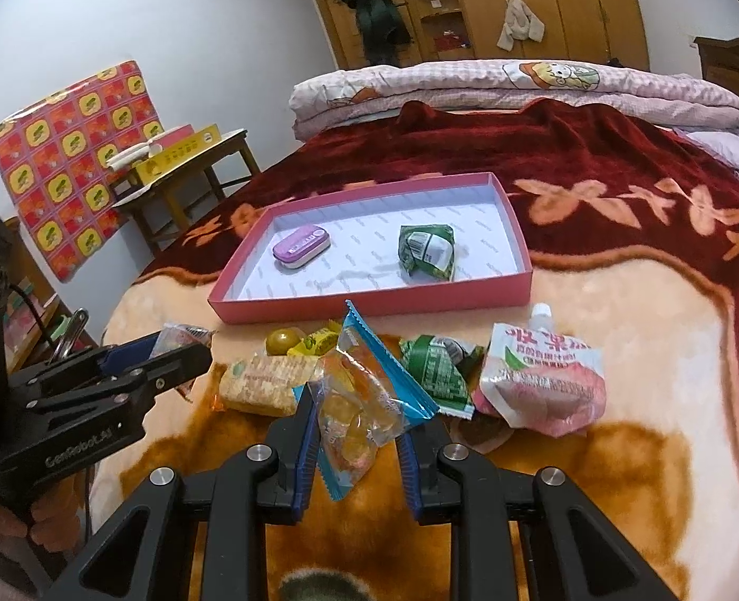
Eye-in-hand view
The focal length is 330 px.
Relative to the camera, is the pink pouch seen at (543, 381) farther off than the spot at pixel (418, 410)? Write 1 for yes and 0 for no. 1
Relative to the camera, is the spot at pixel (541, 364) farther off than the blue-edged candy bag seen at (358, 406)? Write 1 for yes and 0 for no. 1
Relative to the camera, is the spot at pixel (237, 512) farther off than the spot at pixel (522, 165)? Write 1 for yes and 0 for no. 0
